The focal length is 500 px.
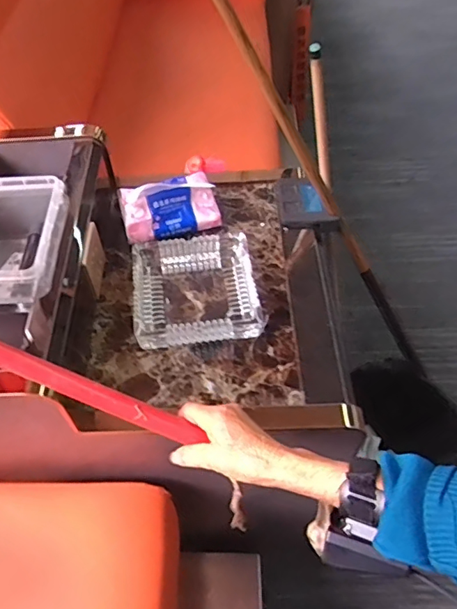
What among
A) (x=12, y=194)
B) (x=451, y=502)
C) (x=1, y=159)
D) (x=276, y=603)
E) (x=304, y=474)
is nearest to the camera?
(x=451, y=502)

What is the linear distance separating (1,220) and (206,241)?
338 millimetres

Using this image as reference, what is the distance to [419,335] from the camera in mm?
1576

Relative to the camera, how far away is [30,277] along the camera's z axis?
0.616 meters

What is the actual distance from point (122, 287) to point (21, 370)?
0.330 m

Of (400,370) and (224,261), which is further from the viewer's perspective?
(400,370)

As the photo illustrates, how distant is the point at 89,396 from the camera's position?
1.507 ft

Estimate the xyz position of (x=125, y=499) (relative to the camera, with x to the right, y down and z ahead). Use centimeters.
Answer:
(-15.1, 28.4, 73.0)

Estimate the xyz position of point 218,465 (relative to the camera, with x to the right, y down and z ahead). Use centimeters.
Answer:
(-1.0, 14.6, 46.0)

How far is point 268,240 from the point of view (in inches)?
31.52

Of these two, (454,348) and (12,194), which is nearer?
(12,194)

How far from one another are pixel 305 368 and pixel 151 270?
274 millimetres

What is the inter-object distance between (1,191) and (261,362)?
45.4 centimetres

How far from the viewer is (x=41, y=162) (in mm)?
805

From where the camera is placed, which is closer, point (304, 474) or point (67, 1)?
point (304, 474)

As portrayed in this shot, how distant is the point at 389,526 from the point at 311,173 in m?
0.512

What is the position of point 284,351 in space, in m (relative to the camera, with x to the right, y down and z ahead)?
(0.075, 0.063, 0.686)

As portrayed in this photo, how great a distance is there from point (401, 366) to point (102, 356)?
763 millimetres

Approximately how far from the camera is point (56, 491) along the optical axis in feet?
2.365

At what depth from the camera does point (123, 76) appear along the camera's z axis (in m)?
1.373

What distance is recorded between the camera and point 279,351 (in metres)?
0.687

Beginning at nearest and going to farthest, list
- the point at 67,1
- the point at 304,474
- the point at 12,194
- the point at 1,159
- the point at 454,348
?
the point at 304,474 → the point at 12,194 → the point at 1,159 → the point at 67,1 → the point at 454,348

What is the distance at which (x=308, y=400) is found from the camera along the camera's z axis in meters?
0.645
